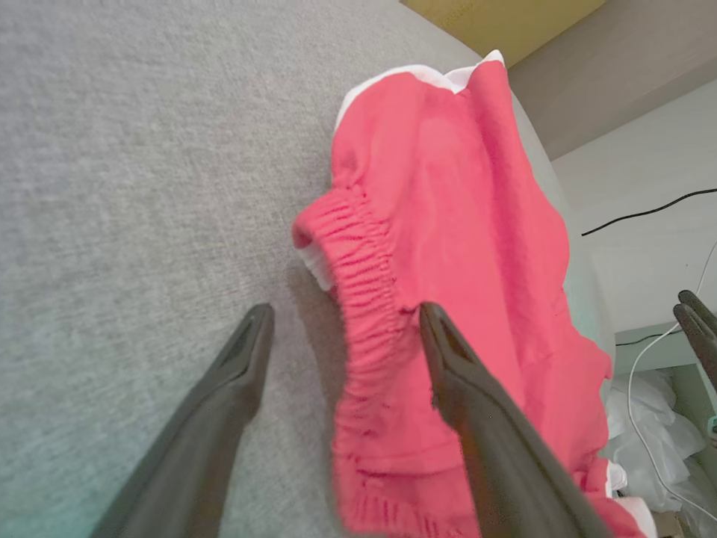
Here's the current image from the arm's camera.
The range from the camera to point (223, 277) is 11.2 cm.
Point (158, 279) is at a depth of 9.7 cm.
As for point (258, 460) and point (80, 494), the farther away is point (258, 460).
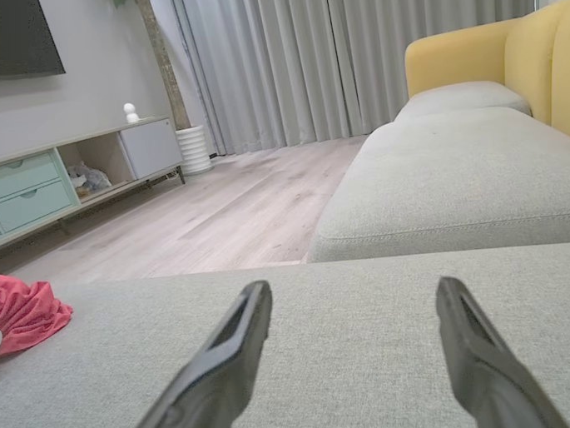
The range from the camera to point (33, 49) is 263.1 cm.
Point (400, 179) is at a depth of 75.7 cm.
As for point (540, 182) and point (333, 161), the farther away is point (333, 161).
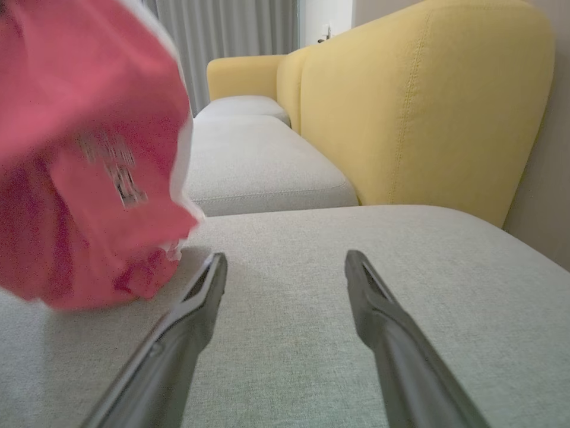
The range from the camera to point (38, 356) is 19.8 cm.
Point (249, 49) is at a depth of 331.6 cm.
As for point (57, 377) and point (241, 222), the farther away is point (241, 222).
